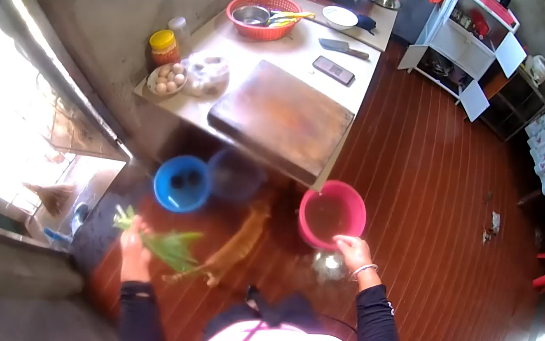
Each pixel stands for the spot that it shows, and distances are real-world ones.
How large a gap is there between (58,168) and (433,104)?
3.297 meters

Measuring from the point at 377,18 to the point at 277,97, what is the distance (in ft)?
2.827

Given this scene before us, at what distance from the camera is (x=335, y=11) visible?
3.466 feet

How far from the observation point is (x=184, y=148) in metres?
1.392

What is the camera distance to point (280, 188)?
129.7 centimetres

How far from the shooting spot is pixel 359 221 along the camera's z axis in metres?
1.137

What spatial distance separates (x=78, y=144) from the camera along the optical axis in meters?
1.643

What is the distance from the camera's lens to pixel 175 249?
1.530 ft

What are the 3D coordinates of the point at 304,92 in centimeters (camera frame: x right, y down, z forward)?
(11.0, -26.1, 82.5)

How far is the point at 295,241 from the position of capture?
1324 mm

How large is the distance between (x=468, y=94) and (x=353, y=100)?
5.910ft

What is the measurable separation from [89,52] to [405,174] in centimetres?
187.7

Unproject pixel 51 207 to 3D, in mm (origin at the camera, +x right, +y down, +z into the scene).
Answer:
(-1791, 309, 1467)

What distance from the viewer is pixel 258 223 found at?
44.17 inches

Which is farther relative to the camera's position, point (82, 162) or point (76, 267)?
point (82, 162)

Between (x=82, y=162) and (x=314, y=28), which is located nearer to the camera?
(x=314, y=28)

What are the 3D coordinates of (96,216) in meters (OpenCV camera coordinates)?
(-1.103, 0.293, 1.306)

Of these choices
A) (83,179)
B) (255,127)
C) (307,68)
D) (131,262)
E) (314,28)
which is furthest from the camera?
(83,179)

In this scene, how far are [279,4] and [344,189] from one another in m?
0.966

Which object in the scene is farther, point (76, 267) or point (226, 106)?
point (76, 267)

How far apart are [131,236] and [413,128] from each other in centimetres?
200.9

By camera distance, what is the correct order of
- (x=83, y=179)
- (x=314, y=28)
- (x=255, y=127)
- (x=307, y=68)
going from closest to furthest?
(x=255, y=127)
(x=307, y=68)
(x=314, y=28)
(x=83, y=179)

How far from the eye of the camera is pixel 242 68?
0.910 metres
